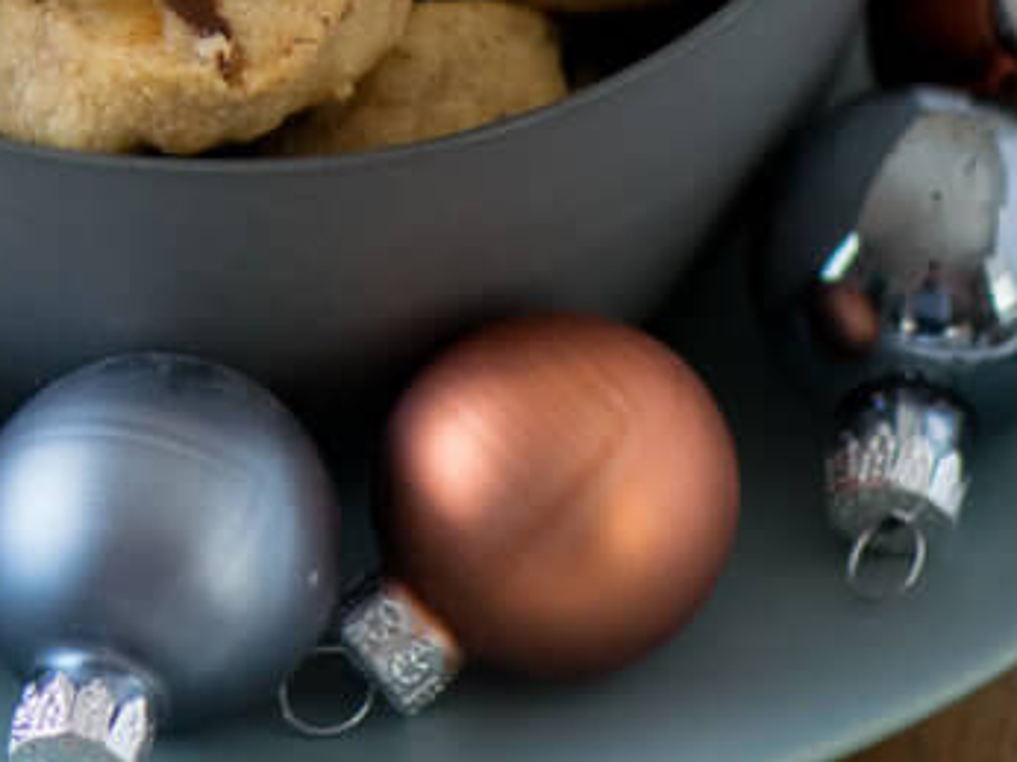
How far off is the ornament metal cap at column 895, row 483 from whoever took this picture? A rough figure will do. ~42 cm
How far off is the copper christmas ornament at column 542, row 510 from whoever took this picture? A rough figure will do. ~41 cm
How far off is the shiny dark gray ornament at column 924, row 298 from whoever took this picture? A rough figure will do. ~43 cm
How far off is the gray ceramic bowl at column 60, row 228 from whoever took this picture? A rough figure will do. ~41 cm
